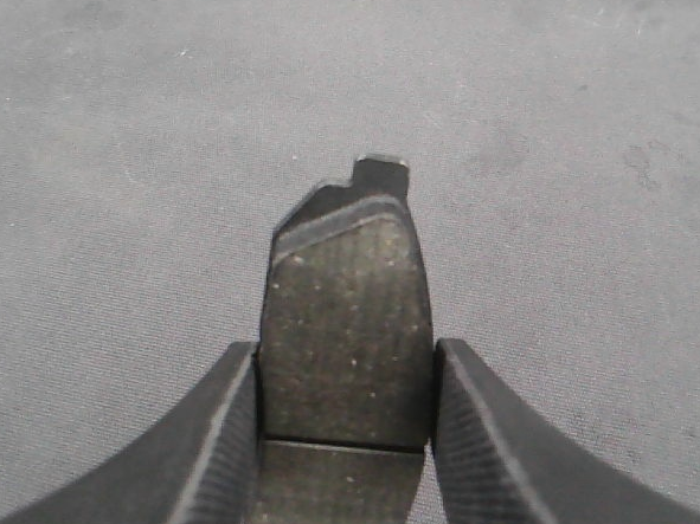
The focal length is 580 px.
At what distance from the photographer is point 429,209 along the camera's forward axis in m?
0.45

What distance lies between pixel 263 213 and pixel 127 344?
0.14m

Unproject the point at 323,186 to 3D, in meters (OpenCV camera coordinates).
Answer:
(-0.006, -0.016, 0.124)

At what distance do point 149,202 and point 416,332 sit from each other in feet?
1.32

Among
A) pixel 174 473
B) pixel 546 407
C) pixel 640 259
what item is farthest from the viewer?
pixel 640 259

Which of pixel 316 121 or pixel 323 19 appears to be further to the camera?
pixel 323 19

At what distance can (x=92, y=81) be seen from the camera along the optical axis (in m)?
0.55

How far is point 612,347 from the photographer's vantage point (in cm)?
38.2

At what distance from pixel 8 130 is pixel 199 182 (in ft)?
0.65

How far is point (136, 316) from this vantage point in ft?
1.39

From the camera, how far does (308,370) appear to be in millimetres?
116

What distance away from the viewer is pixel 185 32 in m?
0.58

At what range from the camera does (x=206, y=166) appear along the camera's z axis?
0.49 meters

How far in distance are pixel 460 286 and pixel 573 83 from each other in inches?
8.81

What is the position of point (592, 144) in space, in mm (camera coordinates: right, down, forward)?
(192, -93, 465)

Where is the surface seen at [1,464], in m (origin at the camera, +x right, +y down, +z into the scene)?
(-0.221, 0.129, 0.380)

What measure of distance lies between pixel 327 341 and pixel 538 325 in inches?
12.13

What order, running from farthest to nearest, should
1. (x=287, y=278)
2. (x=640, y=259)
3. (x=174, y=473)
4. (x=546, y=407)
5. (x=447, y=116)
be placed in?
(x=447, y=116)
(x=640, y=259)
(x=546, y=407)
(x=287, y=278)
(x=174, y=473)

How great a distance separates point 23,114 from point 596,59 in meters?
0.52

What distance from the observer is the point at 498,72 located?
515 mm

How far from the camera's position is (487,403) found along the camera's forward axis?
0.09m

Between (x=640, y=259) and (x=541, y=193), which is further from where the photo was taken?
(x=541, y=193)

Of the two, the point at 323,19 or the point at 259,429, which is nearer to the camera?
the point at 259,429
